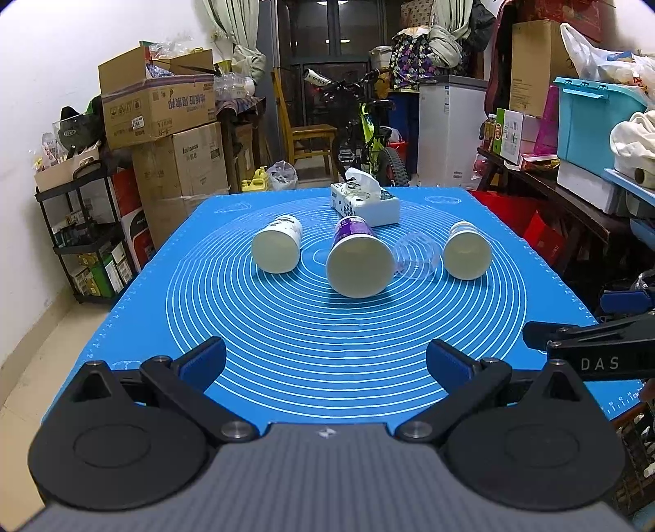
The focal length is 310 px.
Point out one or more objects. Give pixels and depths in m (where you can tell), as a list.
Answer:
- blue mat [327, 339]: 0.316 m
- clear plastic cup [416, 254]
- bicycle [368, 136]
- tissue box [366, 202]: 0.513 m
- white patterned cup [277, 244]: 0.402 m
- purple cup [357, 258]: 0.347 m

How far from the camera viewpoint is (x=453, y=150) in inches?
57.63

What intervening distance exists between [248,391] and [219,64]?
215.2 centimetres

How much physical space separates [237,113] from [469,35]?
1627mm

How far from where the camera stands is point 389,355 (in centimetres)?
29.2

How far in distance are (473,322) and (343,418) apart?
187mm

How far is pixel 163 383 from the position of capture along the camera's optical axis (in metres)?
0.075

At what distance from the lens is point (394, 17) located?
7.642 ft

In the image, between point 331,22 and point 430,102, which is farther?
point 331,22

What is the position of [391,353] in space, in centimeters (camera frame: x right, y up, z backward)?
(6.3, -8.4, -29.3)

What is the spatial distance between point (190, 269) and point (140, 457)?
0.442 m

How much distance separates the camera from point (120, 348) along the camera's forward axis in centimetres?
29.9

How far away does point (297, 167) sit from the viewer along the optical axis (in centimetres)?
263.8

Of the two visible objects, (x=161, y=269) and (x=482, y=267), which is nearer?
(x=482, y=267)

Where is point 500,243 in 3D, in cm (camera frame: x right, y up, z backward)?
(30.3, 4.5, -47.9)

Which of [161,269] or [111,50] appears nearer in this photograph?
[161,269]

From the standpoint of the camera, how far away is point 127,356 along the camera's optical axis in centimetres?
28.8

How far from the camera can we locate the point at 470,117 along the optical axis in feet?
4.378
